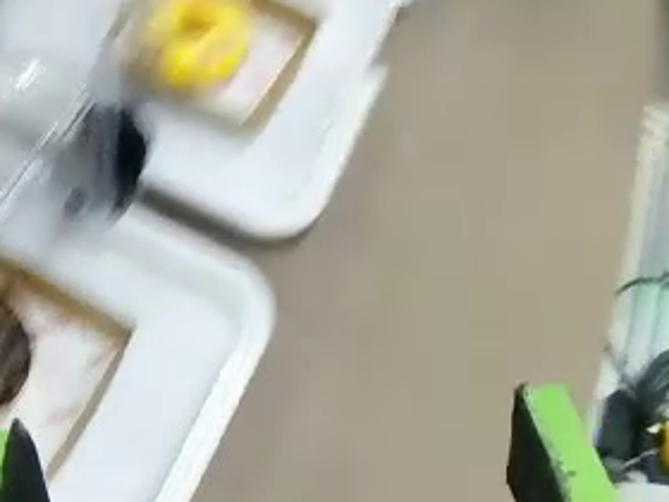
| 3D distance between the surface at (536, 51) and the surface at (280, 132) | 0.291 meters. |
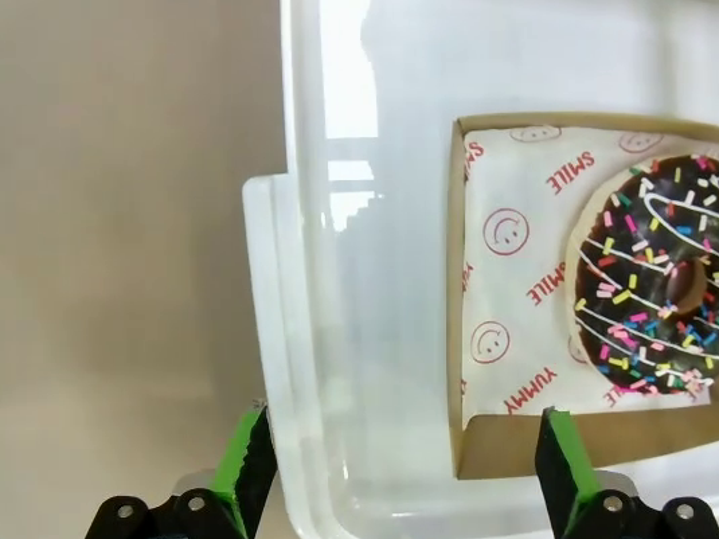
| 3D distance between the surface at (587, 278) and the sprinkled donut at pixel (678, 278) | 0.036 meters. |
